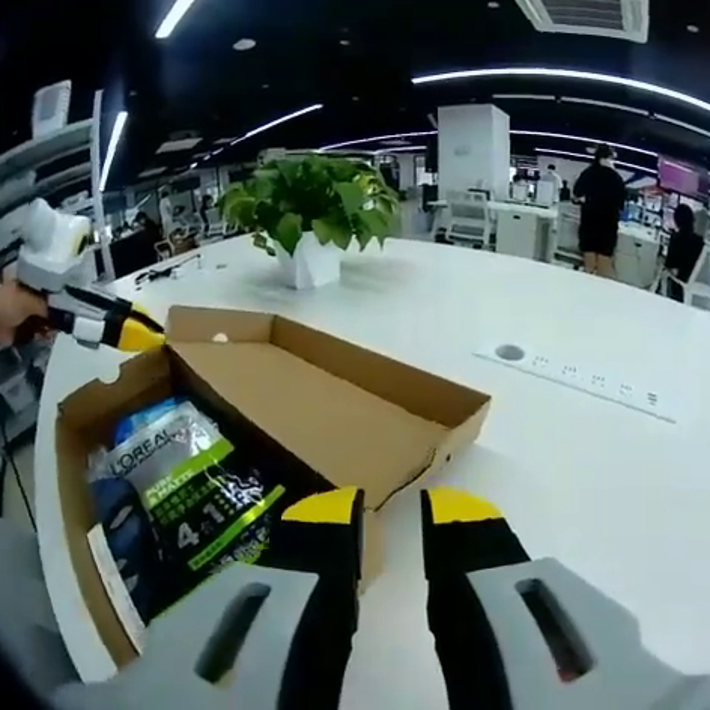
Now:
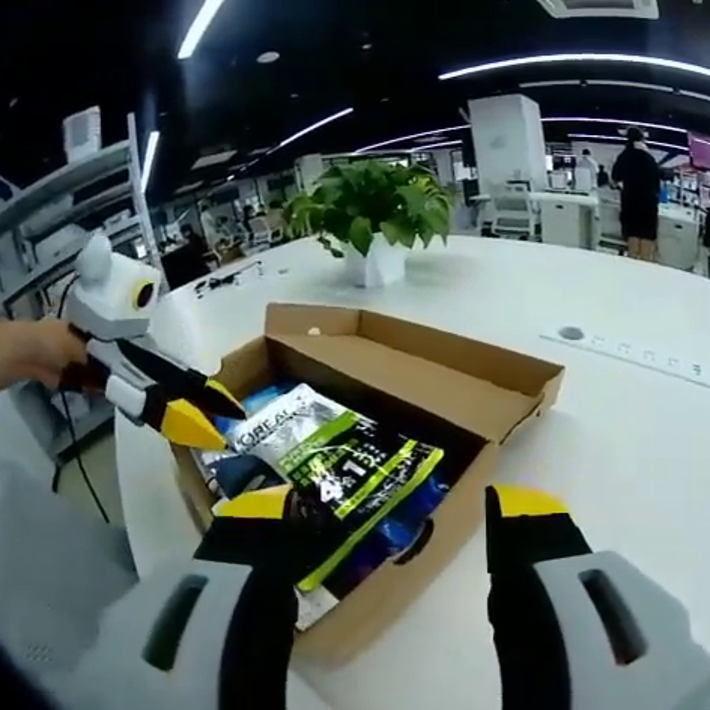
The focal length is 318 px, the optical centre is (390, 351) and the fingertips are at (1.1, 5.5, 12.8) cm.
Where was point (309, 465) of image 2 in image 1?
[171, 502]
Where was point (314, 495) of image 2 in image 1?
[171, 538]
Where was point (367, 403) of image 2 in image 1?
[248, 432]
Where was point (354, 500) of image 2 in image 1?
[209, 550]
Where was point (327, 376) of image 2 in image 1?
[210, 396]
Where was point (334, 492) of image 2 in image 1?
[191, 538]
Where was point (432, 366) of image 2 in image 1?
[344, 385]
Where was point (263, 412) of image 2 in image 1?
[147, 431]
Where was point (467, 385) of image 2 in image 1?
[378, 410]
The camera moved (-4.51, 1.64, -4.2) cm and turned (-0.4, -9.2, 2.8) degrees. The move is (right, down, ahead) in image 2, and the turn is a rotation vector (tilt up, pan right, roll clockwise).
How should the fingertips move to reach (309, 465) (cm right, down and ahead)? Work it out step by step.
In image 1: (171, 502)
Lens distortion: too large to triangulate
Estimated depth ~ 19.9 cm
Right of the camera ~ -5.5 cm
Down from the camera ~ 7.7 cm
From the fingertips = (right, down, depth) - fingertips = (-5.5, 7.7, 19.9) - (1.1, 5.5, 12.8) = (-6.6, 2.2, 7.1) cm
Between the fingers? no
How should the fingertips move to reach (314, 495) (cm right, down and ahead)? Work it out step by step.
In image 1: (171, 538)
Lens distortion: too large to triangulate
Estimated depth ~ 17.6 cm
Right of the camera ~ -4.7 cm
Down from the camera ~ 8.9 cm
From the fingertips = (right, down, depth) - fingertips = (-4.7, 8.9, 17.6) - (1.1, 5.5, 12.8) = (-5.8, 3.4, 4.8) cm
Between the fingers? no
